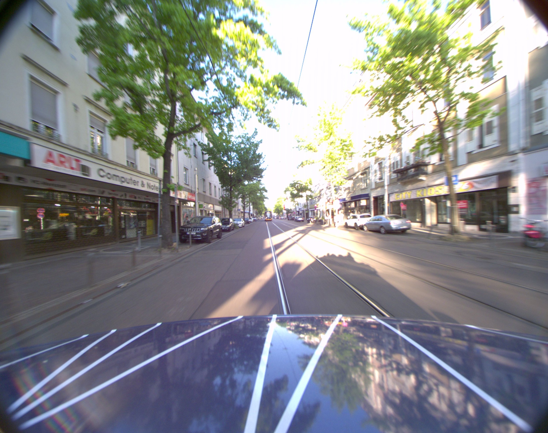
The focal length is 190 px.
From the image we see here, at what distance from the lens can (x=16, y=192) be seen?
6989 millimetres

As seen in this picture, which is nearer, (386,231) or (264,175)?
(386,231)

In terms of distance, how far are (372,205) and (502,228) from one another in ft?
41.8

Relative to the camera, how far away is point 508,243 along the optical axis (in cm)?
912

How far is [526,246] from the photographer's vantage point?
26.6ft

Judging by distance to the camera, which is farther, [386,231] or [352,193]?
[352,193]

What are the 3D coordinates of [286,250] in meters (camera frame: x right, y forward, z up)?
(0.54, 9.26, -1.54)

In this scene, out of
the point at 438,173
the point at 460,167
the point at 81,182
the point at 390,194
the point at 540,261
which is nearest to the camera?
the point at 540,261

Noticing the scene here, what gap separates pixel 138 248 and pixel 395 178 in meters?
23.6

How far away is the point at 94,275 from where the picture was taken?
5.97 meters

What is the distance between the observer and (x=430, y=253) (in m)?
7.79

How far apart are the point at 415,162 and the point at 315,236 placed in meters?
12.6

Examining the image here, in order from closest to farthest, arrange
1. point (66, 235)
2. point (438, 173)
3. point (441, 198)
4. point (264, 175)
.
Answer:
point (66, 235) → point (438, 173) → point (441, 198) → point (264, 175)

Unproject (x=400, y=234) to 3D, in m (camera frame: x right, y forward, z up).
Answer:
(9.39, 14.40, -1.16)

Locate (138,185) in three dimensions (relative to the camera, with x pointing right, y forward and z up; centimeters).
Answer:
(-785, 1106, 188)

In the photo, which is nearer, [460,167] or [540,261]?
[540,261]

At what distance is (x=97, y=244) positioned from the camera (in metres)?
10.3

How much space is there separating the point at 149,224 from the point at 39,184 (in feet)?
27.4

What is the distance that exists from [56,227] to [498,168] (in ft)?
78.0

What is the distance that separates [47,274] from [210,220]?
818cm

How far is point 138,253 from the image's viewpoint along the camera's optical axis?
8844 millimetres

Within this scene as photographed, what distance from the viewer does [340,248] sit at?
30.4ft

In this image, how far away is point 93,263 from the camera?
738cm
